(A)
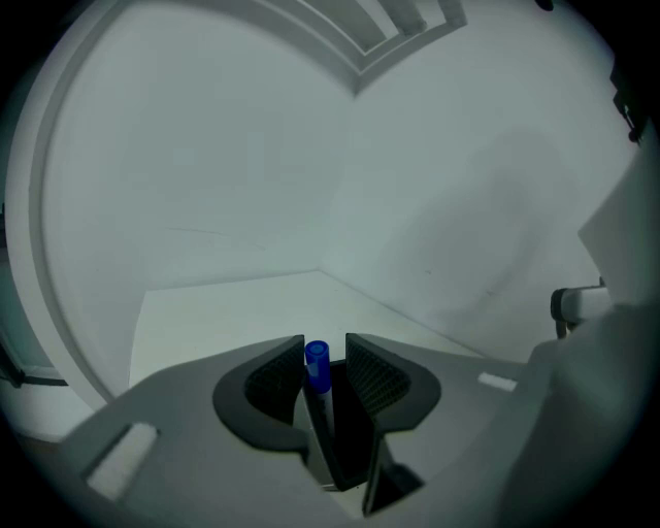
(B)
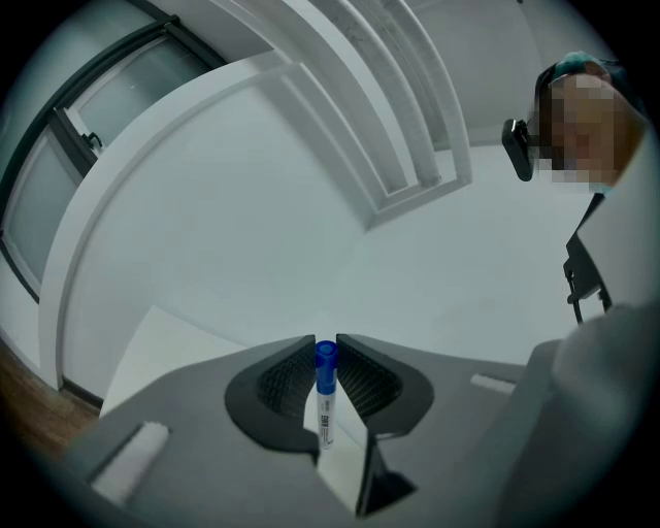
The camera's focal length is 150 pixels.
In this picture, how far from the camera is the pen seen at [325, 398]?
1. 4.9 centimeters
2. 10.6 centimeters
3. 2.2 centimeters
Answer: 2.
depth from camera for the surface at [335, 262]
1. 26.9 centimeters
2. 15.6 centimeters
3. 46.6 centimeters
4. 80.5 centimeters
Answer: 4.
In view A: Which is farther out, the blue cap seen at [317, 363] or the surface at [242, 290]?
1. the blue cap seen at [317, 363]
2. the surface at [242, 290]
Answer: 2.
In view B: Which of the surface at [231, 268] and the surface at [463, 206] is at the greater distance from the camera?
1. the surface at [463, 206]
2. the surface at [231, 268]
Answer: 1.
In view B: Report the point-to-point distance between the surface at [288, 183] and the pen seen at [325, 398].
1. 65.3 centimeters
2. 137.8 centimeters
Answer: 1.
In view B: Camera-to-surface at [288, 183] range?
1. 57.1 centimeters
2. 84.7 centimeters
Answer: 1.
